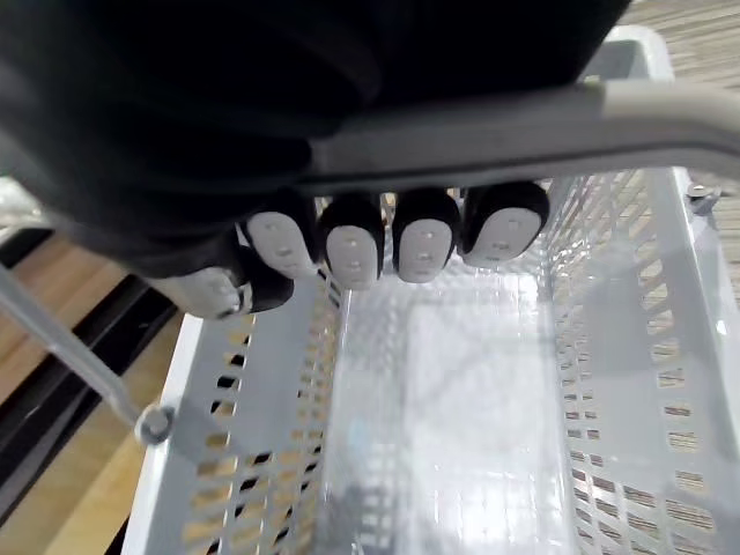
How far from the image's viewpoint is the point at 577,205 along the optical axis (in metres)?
0.27

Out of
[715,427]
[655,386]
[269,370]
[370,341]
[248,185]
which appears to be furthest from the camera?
[370,341]

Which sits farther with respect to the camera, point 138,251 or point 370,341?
point 370,341

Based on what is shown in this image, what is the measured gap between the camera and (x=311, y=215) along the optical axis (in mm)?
84

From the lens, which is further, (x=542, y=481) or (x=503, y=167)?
(x=542, y=481)

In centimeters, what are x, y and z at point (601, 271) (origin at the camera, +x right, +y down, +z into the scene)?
(16.8, -1.4, 24.4)

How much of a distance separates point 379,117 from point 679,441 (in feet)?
0.62

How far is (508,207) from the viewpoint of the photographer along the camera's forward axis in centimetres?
7.2

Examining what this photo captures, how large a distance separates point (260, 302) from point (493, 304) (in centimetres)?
31.2

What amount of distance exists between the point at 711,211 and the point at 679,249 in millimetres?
19

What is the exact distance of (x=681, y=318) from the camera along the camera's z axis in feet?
0.49

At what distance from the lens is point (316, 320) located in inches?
12.82

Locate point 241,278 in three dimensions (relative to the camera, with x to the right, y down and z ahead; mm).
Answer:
(-31, -3, 89)

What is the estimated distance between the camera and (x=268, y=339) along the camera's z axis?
0.25m

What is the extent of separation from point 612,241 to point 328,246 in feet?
0.74

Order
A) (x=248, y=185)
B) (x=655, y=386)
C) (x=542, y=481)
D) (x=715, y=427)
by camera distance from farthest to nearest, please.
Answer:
(x=542, y=481)
(x=655, y=386)
(x=715, y=427)
(x=248, y=185)

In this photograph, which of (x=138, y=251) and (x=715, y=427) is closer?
(x=138, y=251)

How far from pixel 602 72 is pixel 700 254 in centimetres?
12.6

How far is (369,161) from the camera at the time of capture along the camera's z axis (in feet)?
0.22

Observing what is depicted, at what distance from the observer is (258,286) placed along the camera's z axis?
0.10m

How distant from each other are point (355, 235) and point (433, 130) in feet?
0.09

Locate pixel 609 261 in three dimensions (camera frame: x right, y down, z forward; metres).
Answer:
(0.165, -0.019, 0.231)

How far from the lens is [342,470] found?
0.34 meters
